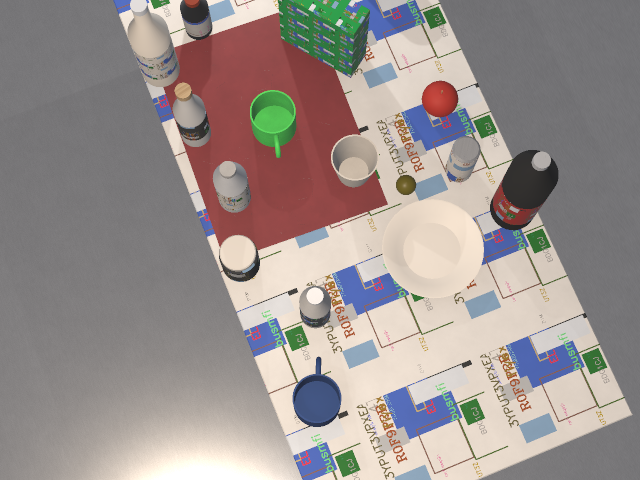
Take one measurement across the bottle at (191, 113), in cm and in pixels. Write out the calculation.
Physical span ≈ 6.0 cm
Endpoints: (175, 119), (205, 109)
Span in the image = sqrt((205 - 175)^2 + (119 - 109)^2) = 32 px
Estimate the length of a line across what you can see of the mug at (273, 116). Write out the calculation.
Physical span ≈ 10.9 cm
Endpoints: (273, 90), (273, 146)
Span in the image = 146 - 90 = 56 px
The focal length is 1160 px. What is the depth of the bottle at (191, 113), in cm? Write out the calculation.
Distance = focal length * physical span / span in the image = 1160 * 6.0 / 32 = 217.5 cm
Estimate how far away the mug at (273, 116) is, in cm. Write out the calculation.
Distance = focal length * physical span / span in the image = 1160 * 10.9 / 56 = 225.8 cm
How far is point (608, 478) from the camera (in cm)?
291.2
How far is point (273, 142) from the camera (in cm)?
227.4
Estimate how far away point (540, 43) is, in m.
3.19
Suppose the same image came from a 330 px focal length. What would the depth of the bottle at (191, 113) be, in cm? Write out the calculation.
Distance = focal length * physical span / span in the image = 330 * 6.0 / 32 = 61.9 cm
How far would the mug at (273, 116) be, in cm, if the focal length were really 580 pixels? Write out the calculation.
Distance = focal length * physical span / span in the image = 580 * 10.9 / 56 = 112.9 cm
